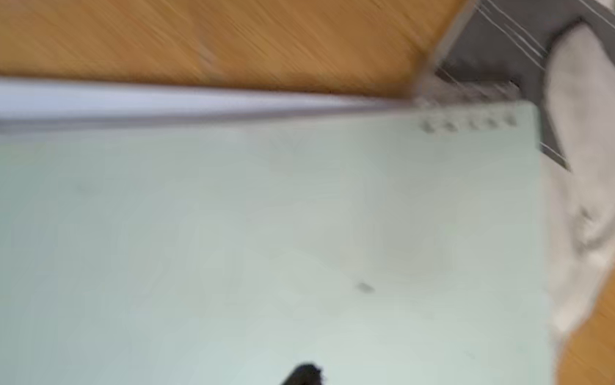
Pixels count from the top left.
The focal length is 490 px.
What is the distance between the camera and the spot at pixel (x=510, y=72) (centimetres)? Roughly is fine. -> Its depth is about 21 centimetres.
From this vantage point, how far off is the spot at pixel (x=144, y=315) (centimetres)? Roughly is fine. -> Approximately 21 centimetres.
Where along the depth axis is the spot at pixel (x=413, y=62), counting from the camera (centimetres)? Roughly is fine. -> Close to 21 centimetres.
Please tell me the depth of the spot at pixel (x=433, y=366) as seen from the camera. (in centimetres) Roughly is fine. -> I'd estimate 22 centimetres.
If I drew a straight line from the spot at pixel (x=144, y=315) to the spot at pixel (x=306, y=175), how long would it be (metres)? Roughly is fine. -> It comes to 0.07 metres.
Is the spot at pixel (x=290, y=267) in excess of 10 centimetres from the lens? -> Yes.
